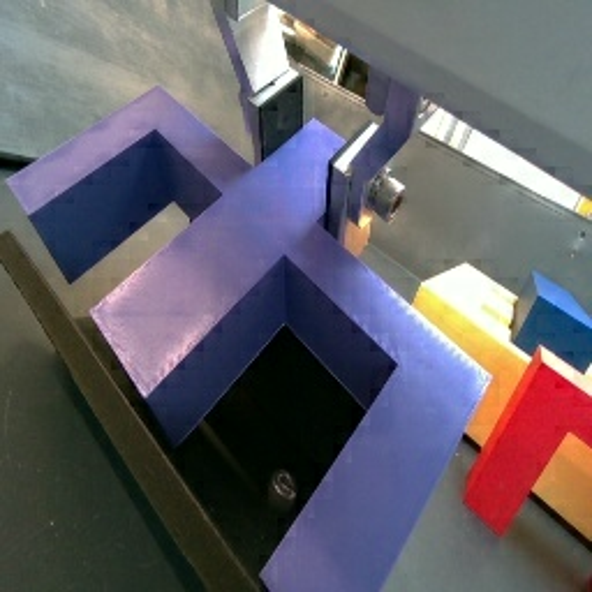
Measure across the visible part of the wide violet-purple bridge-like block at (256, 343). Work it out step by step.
Actual size: about 7.0 cm
Endpoints: (153, 409), (370, 273)
Size in the image = sqrt((370 - 153)^2 + (409 - 273)^2) = 256 px
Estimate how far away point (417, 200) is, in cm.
52.8
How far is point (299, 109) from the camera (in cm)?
14.0
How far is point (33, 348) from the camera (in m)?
0.140
